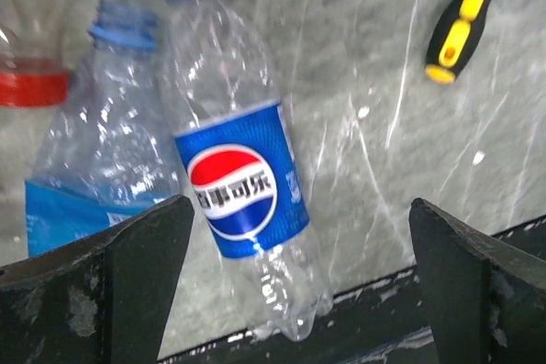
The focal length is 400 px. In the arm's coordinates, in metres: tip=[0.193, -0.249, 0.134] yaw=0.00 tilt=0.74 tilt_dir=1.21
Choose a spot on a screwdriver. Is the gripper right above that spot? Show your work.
Screwdriver: pixel (458, 31)
Spot straight below the gripper: (263, 163)
Gap right in the image ≈ 0.129 m
Gap up in the image ≈ 0.076 m
Image right, in the arm's axes = (cos(yaw), sin(yaw)) = (cos(0.00), sin(0.00)) = (1.000, 0.000)
Image up, in the arm's axes = (-sin(yaw), cos(yaw)) = (0.000, 1.000)
Move = gap right × image right + gap up × image up = 0.129 × (1.000, 0.000) + 0.076 × (0.000, 1.000) = (0.129, 0.076) m
Goal = tip + move = (0.193, -0.249) + (0.129, 0.076) = (0.322, -0.173) m
Length of the move = √(0.129² + 0.076²) = 0.150 m
Lined up (within 0.02 m)? 0.150 ≥ 0.02, so no
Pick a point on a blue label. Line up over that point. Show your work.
Blue label: pixel (237, 153)
Spot straight below the gripper: (263, 163)
Gap right in the image ≈ -0.014 m
Gap up in the image ≈ 0.007 m
Image right, in the arm's axes = (cos(yaw), sin(yaw)) = (cos(0.00), sin(0.00)) = (1.000, 0.000)
Image up, in the arm's axes = (-sin(yaw), cos(yaw)) = (0.000, 1.000)
Move = gap right × image right + gap up × image up = -0.014 × (1.000, 0.000) + 0.007 × (0.000, 1.000) = (-0.014, 0.007) m
Goal = tip + move = (0.193, -0.249) + (-0.014, 0.007) = (0.179, -0.242) m
Length of the move = √((-0.014)² + 0.007²) = 0.016 m
Already lined up (within 0.02 m)? 0.016 < 0.02, so yes
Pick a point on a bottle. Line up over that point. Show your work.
Bottle: pixel (220, 95)
Spot straight below the gripper: (263, 163)
Gap right in the image ≈ -0.021 m
Gap up in the image ≈ 0.037 m
Image right, in the arm's axes = (cos(yaw), sin(yaw)) = (cos(0.00), sin(0.00)) = (1.000, 0.000)
Image up, in the arm's axes = (-sin(yaw), cos(yaw)) = (0.000, 1.000)
Move = gap right × image right + gap up × image up = -0.021 × (1.000, 0.000) + 0.037 × (0.000, 1.000) = (-0.021, 0.037) m
Goal = tip + move = (0.193, -0.249) + (-0.021, 0.037) = (0.172, -0.212) m
Length of the move = √((-0.021)² + 0.037²) = 0.043 m
Already lined up (within 0.02 m)? 0.043 ≥ 0.02, so no
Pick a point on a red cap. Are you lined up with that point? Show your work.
Red cap: pixel (23, 90)
Spot straight below the gripper: (263, 163)
Gap right in the image ≈ -0.114 m
Gap up in the image ≈ 0.039 m
Image right, in the arm's axes = (cos(yaw), sin(yaw)) = (cos(0.00), sin(0.00)) = (1.000, 0.000)
Image up, in the arm's axes = (-sin(yaw), cos(yaw)) = (0.000, 1.000)
Move = gap right × image right + gap up × image up = -0.114 × (1.000, 0.000) + 0.039 × (0.000, 1.000) = (-0.114, 0.039) m
Goal = tip + move = (0.193, -0.249) + (-0.114, 0.039) = (0.079, -0.210) m
Length of the move = √((-0.114)² + 0.039²) = 0.120 m
Lined up (within 0.02 m)? 0.120 ≥ 0.02, so no
